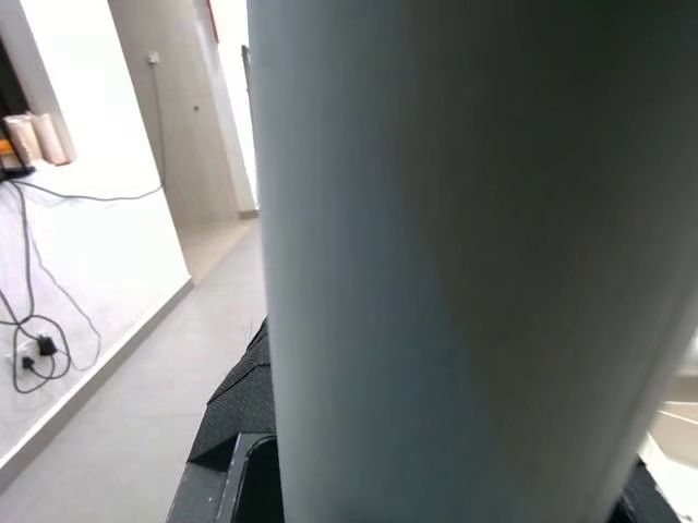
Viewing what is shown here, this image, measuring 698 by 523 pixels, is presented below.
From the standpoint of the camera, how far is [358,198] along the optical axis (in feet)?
0.156

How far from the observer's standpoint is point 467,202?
0.145ft

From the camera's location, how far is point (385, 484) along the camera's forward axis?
6.0cm

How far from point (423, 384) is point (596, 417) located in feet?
0.073

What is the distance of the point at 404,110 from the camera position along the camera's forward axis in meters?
0.043

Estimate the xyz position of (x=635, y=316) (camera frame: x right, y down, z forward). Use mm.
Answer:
(32, 7, 50)

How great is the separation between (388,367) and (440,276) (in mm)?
14

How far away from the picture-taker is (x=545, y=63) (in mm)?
40

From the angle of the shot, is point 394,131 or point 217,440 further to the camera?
point 217,440

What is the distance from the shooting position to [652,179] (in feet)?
0.143

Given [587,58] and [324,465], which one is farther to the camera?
[324,465]

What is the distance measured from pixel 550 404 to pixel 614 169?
0.028 m

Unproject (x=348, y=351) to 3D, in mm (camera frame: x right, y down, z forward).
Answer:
(0, 12, 55)

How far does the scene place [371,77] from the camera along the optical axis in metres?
0.043

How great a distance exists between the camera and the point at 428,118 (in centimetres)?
4.2

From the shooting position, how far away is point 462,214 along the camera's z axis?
0.147 feet

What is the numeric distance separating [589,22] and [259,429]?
0.066m

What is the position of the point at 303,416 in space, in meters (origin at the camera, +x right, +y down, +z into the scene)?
(-0.007, 0.023, 0.062)

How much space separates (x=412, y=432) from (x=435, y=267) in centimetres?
2.3

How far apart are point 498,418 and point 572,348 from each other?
1.2 centimetres
